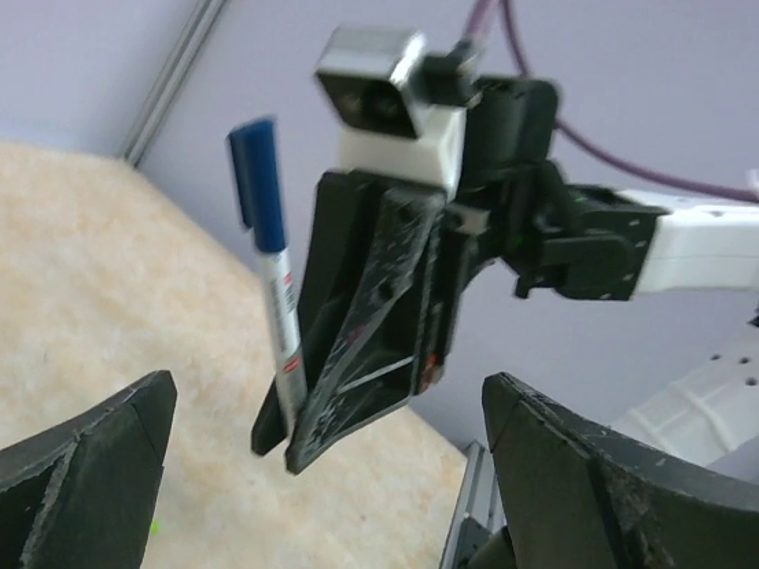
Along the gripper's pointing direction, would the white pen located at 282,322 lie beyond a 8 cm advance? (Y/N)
N
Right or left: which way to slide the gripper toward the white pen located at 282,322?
left
